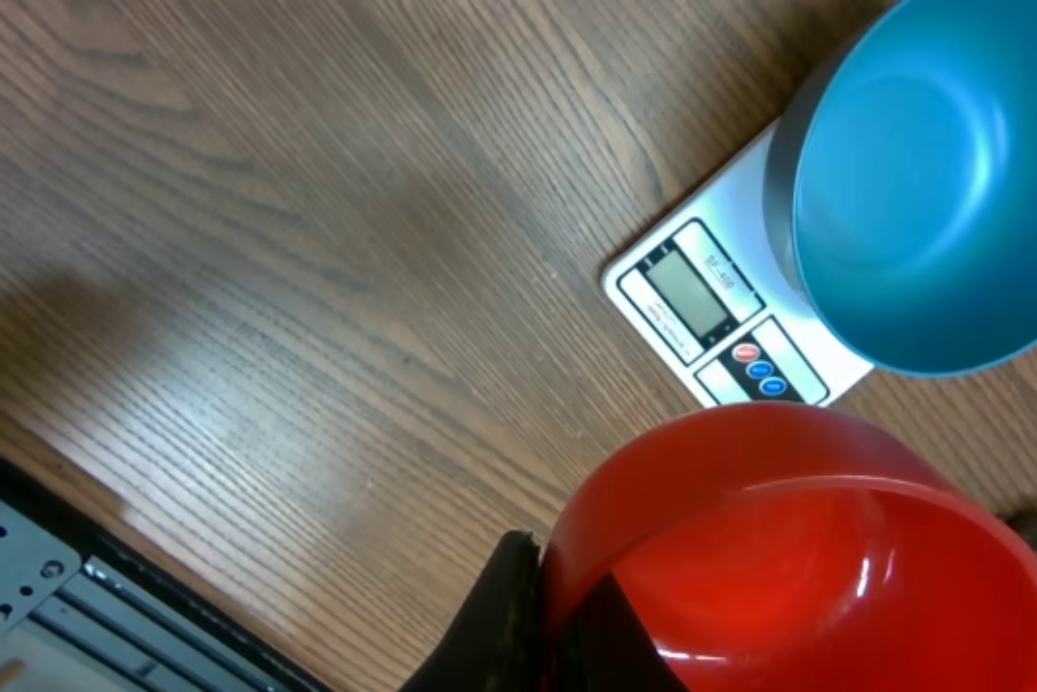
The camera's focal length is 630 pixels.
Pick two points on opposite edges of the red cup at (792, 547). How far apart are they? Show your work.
Actual span ≈ 5.7 cm
Endpoints: (549, 547), (1026, 547)
Span in pixels = 1026 - 549 = 477 px
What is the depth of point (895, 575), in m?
0.09
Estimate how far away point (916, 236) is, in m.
0.34
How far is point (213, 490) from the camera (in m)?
0.35
